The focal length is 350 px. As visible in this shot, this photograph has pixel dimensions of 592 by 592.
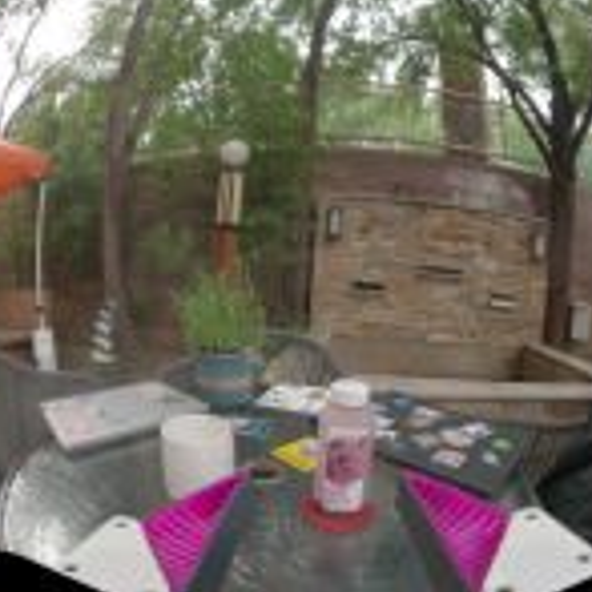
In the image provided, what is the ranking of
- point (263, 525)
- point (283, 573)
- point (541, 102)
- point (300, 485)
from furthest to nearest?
point (541, 102) → point (300, 485) → point (263, 525) → point (283, 573)

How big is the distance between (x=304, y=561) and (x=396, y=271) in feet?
10.474

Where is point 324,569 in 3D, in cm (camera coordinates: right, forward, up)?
(2.0, 26.4, -26.3)

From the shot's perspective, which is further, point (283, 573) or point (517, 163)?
point (517, 163)

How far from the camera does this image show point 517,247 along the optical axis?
3.128 meters

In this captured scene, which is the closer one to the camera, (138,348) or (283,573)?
(283,573)

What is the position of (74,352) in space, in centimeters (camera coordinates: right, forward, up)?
(-264.8, 351.6, -57.2)

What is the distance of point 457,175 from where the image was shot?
3.156m

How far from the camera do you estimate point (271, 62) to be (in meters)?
2.897

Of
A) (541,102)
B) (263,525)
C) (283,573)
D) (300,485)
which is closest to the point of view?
(283,573)

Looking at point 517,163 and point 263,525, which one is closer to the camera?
point 263,525

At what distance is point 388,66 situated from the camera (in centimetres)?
307.0

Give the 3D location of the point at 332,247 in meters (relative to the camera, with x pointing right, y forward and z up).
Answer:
(0.336, 3.325, 0.465)

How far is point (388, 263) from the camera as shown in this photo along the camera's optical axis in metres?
3.281

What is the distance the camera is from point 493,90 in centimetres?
297.5

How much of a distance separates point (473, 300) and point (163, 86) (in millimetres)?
3906

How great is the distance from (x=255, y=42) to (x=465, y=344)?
3.817 metres

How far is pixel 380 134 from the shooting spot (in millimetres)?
3186

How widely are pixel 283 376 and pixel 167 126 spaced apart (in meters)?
2.929

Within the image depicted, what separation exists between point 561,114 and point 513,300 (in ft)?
7.575

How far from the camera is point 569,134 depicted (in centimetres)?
267.8

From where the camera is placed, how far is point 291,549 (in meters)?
0.296

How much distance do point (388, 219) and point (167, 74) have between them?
281.8 cm
